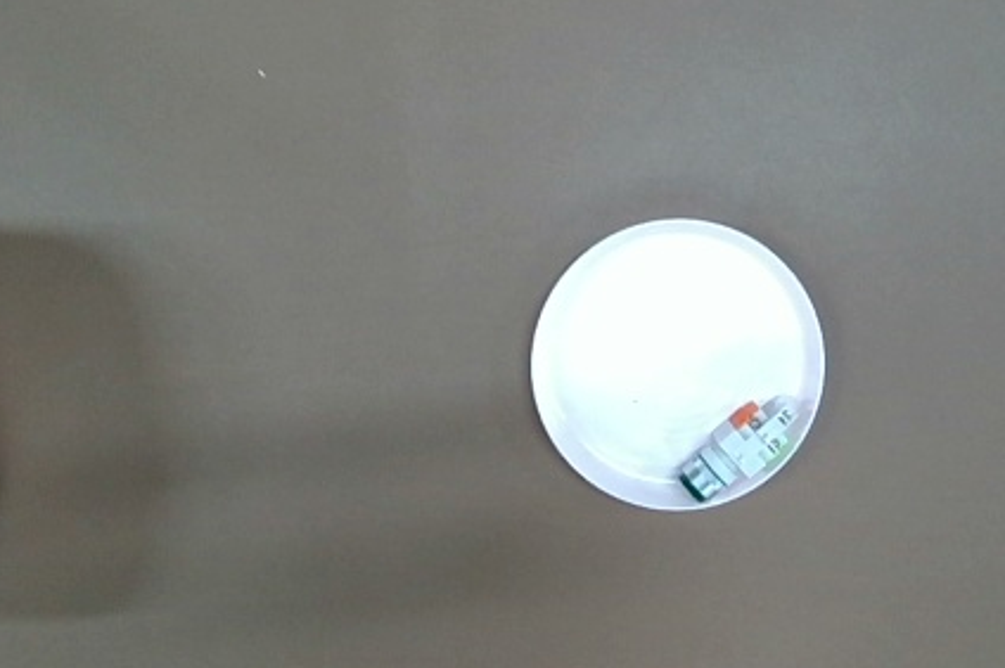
Edge to edge, the plate at column 679, row 325 spans 185 millimetres.
